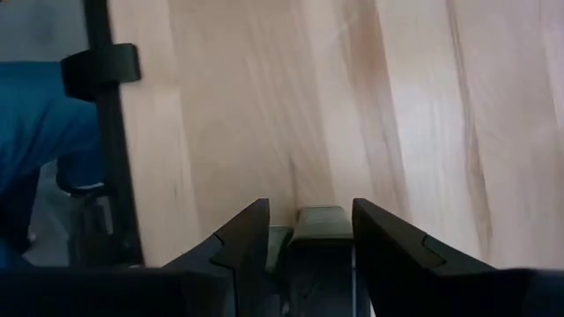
Is the point at <356, 237> farther from the camera than the point at <261, 93>? Answer yes or no. no
Where along the depth axis is the point at <31, 49>, counting from the camera (metres)? Leave out the unit. 1.169
Compute the depth difference, the point at <123, 231> minus the point at <305, 233>. [metres] Leave out the unit. 0.086
What is the distance between the point at <31, 49> and the point at <305, 233>, measured point to point (metres)? Leave out the unit. 1.562
Report the depth value at the point at <455, 261>. [metres] Leave out the unit. 0.061
Distance of the point at <261, 93> relative to the point at <123, 231> (metres)? Leave out the unit. 0.136
What is the distance between the camera and the point at <294, 188> (metres)? Leave out the unit. 0.190
Distance of the point at <356, 237> relative to the point at <455, 261> (metres)? Leave out the unit. 0.039
